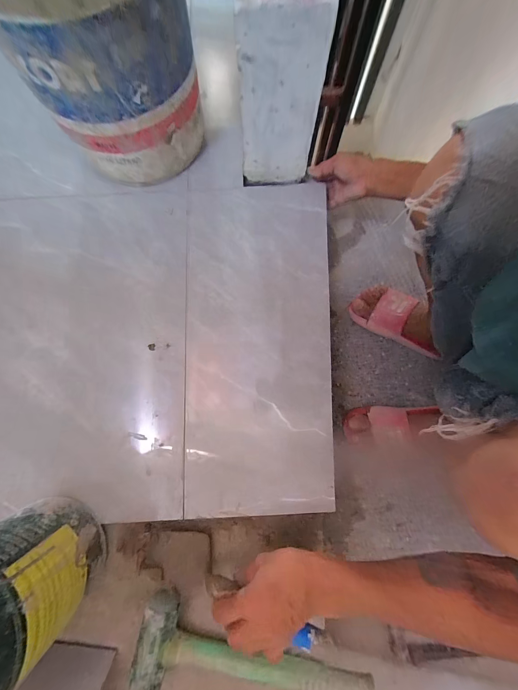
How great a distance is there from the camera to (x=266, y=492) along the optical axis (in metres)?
0.404

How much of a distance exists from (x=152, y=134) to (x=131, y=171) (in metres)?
0.090

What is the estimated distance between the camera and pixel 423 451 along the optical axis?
20.40 inches

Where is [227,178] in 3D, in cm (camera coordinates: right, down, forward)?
(-6.3, -33.6, 52.2)

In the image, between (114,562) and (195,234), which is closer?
(114,562)

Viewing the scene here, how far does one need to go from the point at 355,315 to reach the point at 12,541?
63.7 centimetres

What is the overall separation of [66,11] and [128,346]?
407 millimetres

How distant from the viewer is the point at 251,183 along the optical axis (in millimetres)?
542

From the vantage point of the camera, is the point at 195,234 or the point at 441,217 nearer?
the point at 441,217

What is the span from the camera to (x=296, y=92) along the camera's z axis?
38.6 centimetres

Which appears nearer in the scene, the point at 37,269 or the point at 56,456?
the point at 56,456

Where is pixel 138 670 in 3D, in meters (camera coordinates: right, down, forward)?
(-0.152, 0.410, 0.326)

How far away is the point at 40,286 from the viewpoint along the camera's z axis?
1.558ft

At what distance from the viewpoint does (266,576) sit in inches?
11.69

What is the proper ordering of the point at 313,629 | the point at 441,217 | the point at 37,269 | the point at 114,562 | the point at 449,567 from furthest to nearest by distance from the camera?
1. the point at 37,269
2. the point at 114,562
3. the point at 313,629
4. the point at 449,567
5. the point at 441,217

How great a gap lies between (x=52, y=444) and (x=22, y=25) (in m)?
0.546

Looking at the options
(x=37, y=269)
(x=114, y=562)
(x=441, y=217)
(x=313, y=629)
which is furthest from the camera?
(x=37, y=269)

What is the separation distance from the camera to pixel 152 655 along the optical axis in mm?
331

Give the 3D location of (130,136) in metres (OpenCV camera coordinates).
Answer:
(-0.210, -0.341, 0.424)

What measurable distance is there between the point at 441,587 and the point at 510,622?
5.0 cm

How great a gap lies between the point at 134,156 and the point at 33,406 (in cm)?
46.9

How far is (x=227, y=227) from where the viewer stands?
1.662 feet

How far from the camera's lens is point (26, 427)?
43.3 cm
